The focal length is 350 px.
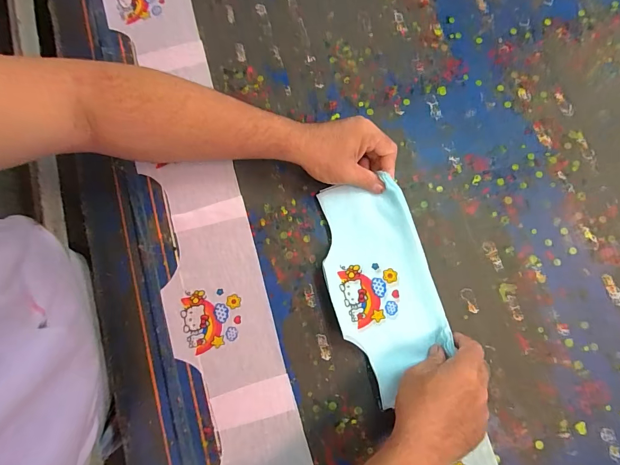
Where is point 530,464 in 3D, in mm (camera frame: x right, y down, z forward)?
(268, 283, 428)

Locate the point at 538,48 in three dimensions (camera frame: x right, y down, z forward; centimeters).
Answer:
(34.9, -28.0, 53.7)

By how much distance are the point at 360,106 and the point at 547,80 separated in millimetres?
283

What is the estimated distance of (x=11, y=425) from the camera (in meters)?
0.260

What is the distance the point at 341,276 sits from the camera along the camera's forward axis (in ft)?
1.492

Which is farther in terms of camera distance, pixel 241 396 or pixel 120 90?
pixel 241 396

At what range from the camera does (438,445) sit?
1.092 feet

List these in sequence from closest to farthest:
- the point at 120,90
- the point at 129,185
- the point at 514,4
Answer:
the point at 120,90 → the point at 129,185 → the point at 514,4

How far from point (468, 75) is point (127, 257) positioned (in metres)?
0.562

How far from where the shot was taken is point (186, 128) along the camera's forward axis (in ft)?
1.270

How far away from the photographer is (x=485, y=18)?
550 millimetres

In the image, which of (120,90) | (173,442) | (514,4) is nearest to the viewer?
(120,90)

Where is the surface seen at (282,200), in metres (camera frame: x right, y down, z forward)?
(-0.038, -0.045, 0.495)

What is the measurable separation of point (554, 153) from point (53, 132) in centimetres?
61.2

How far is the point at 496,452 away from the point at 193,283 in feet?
1.433

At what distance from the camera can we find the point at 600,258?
0.473 meters

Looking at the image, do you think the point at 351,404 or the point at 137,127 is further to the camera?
the point at 351,404

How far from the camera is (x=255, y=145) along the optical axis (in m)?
0.419

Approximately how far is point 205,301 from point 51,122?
0.261m

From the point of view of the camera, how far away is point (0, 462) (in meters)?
0.241

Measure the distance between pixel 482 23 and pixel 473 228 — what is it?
0.330m

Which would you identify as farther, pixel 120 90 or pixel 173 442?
pixel 173 442

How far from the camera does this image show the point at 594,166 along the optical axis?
19.70 inches
